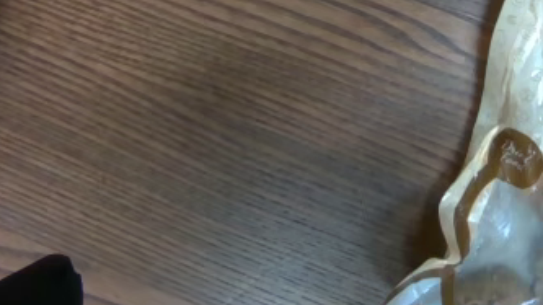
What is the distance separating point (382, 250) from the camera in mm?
232

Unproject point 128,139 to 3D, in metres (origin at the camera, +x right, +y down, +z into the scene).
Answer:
(-0.062, -0.007, 0.251)

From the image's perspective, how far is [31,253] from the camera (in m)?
0.278

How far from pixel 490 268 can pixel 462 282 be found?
0.012 meters

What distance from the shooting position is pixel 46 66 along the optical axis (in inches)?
9.97

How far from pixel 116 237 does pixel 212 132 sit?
70 millimetres

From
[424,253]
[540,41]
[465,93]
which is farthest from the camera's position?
[424,253]

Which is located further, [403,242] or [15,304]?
[403,242]

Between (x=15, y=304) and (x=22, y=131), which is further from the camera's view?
(x=22, y=131)

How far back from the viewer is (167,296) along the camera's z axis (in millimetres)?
265

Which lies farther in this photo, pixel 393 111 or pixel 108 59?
pixel 108 59

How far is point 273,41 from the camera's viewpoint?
223mm

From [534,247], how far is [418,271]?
46 mm

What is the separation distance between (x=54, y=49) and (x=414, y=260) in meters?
0.184

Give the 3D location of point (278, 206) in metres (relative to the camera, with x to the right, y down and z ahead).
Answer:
(0.004, 0.023, 0.240)

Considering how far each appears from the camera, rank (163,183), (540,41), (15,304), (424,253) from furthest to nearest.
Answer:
(163,183) > (424,253) > (540,41) > (15,304)

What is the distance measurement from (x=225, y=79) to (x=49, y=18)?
0.084 meters

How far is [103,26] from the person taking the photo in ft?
0.793

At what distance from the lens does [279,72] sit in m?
0.226

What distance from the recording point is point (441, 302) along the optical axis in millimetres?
207

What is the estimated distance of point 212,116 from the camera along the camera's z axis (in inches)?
9.37

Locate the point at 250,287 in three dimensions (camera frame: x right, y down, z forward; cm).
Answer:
(-0.8, 6.1, 25.3)

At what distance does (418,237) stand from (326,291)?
4.8 cm
